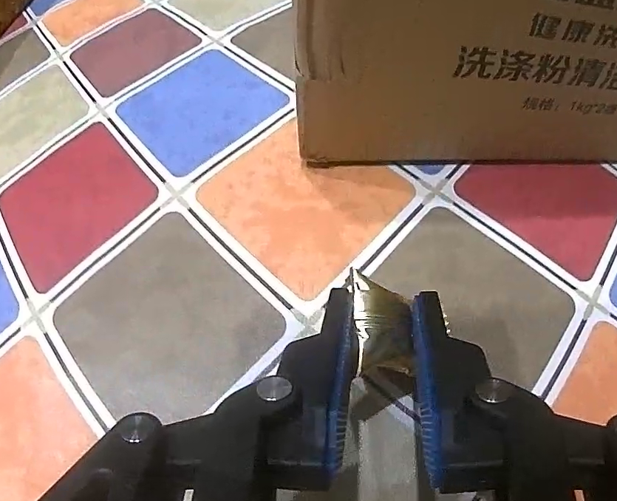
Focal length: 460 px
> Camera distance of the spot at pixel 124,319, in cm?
Relative to the camera, the spot at pixel 124,319 sits at a depth of 15.1 centimeters.
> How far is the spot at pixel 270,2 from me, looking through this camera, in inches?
In camera coordinates, the spot at pixel 270,2 has a depth of 10.0 inches.
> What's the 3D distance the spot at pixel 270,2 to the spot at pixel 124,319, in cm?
A straight line from the spot at pixel 270,2 to the spot at pixel 124,319 would be 20.9 centimeters long.
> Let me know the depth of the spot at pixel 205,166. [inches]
The estimated depth of the spot at pixel 205,166 from the camera is 7.3 inches.
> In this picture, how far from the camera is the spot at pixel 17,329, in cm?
From the viewpoint of this photo, the spot at pixel 17,329 is 14.8 centimeters away.
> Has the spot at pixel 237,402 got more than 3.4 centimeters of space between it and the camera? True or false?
true
